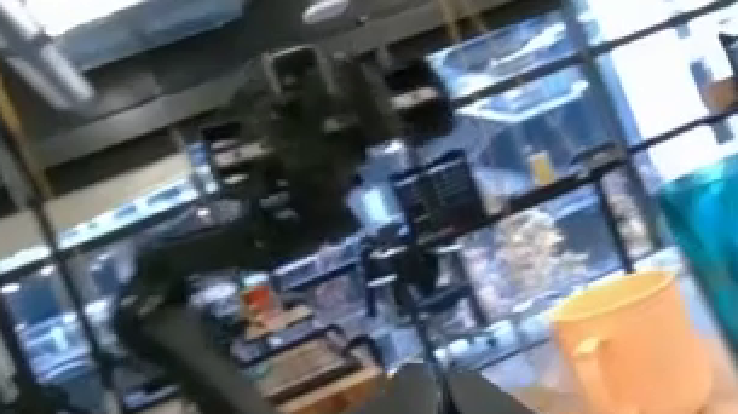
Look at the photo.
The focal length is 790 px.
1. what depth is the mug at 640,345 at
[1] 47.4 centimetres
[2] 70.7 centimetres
[1]
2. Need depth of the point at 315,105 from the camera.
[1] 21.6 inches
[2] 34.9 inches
[1]
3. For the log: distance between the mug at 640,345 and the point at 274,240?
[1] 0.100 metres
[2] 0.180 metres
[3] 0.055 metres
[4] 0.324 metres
[4]
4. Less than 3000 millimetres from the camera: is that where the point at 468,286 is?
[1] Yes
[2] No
[2]
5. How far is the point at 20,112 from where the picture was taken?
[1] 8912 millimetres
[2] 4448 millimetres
[2]
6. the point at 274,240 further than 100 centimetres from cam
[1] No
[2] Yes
[1]
